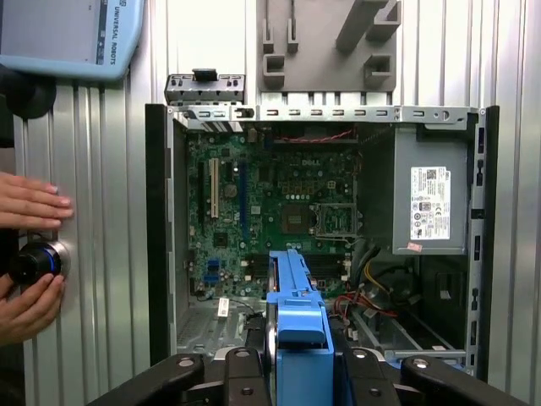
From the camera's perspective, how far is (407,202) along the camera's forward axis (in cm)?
35.5

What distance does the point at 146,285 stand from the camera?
0.518 meters

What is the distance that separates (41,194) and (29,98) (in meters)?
0.144

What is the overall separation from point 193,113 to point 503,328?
563 mm

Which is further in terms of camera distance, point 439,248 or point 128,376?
point 128,376

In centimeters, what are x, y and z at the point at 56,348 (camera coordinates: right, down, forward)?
(-33.9, 22.3, 52.3)

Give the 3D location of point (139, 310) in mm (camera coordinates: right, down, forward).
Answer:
(-205, 162, 521)

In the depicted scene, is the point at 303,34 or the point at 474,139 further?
the point at 303,34

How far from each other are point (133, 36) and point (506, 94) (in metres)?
0.561

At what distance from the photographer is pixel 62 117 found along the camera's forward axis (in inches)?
19.91

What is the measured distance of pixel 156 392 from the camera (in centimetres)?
9.2

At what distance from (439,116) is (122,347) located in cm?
54.5

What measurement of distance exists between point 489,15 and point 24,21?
2.250ft

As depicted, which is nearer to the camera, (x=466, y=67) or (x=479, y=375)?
(x=479, y=375)

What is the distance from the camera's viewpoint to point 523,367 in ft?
1.729

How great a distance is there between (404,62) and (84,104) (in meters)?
0.490

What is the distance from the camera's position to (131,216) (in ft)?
1.687

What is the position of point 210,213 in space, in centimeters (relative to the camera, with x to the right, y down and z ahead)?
(-8.6, 0.9, 48.5)

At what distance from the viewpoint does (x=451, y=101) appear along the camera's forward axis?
50.6 cm

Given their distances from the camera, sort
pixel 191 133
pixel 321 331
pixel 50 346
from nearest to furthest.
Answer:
1. pixel 321 331
2. pixel 191 133
3. pixel 50 346

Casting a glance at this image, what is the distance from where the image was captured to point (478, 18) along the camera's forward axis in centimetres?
50.1

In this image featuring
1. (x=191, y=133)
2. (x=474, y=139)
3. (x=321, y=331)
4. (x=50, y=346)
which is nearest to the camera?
(x=321, y=331)

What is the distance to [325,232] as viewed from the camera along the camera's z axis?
0.495 meters
